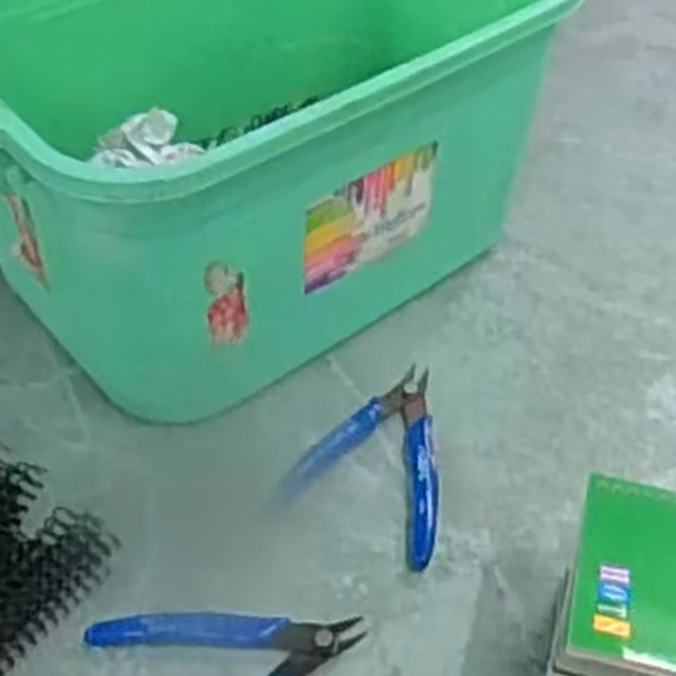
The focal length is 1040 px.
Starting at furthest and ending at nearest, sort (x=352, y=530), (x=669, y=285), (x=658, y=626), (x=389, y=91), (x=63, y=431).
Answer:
(x=669, y=285) > (x=63, y=431) > (x=352, y=530) > (x=389, y=91) > (x=658, y=626)

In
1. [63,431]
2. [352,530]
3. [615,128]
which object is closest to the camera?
[352,530]

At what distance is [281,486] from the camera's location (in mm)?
547

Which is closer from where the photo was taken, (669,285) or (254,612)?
(254,612)

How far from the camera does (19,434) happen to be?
57.1 cm

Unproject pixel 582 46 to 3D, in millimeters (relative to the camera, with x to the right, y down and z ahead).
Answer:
(208, -248, 869)

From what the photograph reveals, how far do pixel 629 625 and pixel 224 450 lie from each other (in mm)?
246

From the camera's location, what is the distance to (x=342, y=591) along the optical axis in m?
0.508

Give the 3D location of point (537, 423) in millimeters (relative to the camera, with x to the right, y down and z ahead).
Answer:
(110, 47, 580)

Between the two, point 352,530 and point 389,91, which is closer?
point 389,91

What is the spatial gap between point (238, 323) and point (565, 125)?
1.214 feet

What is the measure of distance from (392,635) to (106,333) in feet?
0.673

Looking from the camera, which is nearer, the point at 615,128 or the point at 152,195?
the point at 152,195

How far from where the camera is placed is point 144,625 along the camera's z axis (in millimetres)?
499

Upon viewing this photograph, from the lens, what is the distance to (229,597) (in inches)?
20.08

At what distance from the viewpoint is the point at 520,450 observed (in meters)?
0.568

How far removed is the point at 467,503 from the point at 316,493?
7.8 centimetres

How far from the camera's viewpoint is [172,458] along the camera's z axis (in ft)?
1.851

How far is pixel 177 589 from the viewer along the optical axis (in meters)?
0.513

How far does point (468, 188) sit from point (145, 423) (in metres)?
0.231

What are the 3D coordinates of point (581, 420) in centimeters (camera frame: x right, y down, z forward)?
(13.5, 4.6, 58.2)

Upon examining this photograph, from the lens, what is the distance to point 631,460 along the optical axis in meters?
0.563

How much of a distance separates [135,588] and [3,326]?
219 mm
